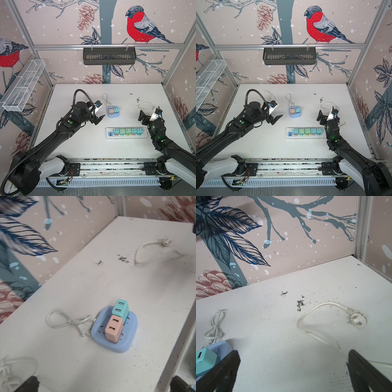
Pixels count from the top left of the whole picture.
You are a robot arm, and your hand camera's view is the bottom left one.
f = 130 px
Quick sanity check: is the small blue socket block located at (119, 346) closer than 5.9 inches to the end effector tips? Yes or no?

no

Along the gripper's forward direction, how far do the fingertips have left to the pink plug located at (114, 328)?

16.0 centimetres

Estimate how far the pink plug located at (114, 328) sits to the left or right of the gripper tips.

2.5 centimetres right

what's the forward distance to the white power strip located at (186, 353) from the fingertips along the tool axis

12.6 centimetres

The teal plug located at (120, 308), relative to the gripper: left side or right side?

right

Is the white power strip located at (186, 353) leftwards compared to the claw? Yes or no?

no

